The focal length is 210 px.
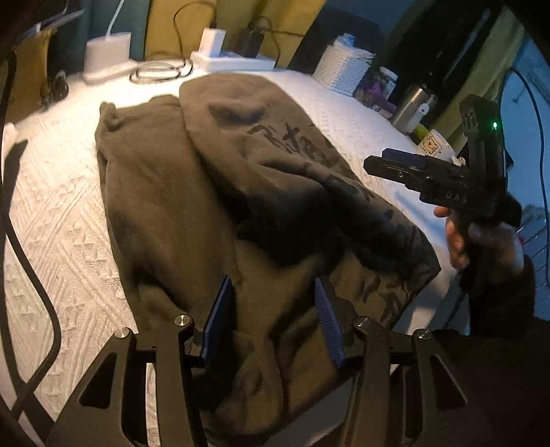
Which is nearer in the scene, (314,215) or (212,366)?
(212,366)

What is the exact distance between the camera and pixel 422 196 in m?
0.13

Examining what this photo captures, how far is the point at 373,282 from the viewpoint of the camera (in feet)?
0.47

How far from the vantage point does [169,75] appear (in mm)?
249

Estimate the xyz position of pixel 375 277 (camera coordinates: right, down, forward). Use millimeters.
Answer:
(77, 39, 145)

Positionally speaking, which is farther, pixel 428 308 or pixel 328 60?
pixel 328 60

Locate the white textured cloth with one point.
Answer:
[58, 220]

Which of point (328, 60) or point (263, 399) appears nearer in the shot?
point (263, 399)

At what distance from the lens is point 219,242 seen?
0.402 ft

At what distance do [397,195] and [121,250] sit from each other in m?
0.33

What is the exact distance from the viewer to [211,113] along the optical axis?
0.16 meters

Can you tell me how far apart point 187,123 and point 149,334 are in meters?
0.15

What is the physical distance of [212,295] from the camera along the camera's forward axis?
0.301 ft

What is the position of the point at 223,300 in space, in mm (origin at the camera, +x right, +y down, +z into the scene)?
(-25, 35, 94)

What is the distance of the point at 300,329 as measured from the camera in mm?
107

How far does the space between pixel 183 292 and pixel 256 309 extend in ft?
0.13

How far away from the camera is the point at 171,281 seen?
0.10 metres

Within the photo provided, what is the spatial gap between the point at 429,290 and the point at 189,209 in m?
0.27

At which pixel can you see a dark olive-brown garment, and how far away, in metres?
[212,192], 0.136 metres
